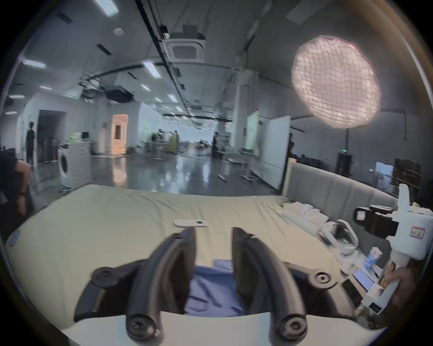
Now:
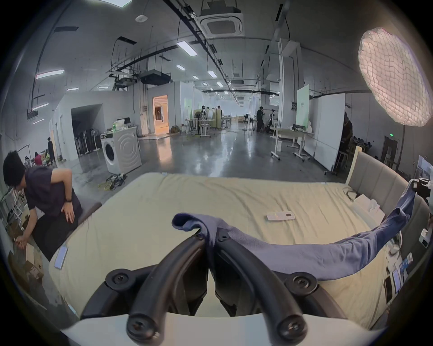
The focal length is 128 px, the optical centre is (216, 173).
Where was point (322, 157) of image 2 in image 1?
[269, 177]
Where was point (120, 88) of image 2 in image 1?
[86, 99]
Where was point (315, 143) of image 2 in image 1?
[262, 165]
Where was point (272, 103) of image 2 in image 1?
[228, 130]
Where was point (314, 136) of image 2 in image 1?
[261, 158]
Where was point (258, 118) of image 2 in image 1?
[213, 144]
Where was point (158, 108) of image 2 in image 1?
[118, 126]
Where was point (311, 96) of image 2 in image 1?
[261, 122]
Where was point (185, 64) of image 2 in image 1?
[150, 85]
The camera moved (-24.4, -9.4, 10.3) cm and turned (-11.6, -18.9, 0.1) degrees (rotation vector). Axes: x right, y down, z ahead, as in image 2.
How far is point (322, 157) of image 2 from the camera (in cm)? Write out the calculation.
Same point in image 1: (269, 177)
Lens distortion: too large to triangulate
Depth ≈ 248.4 cm
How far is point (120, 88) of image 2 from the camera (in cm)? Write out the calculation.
Same point in image 1: (86, 99)
Lens distortion: too large to triangulate
Depth ≈ 472.1 cm
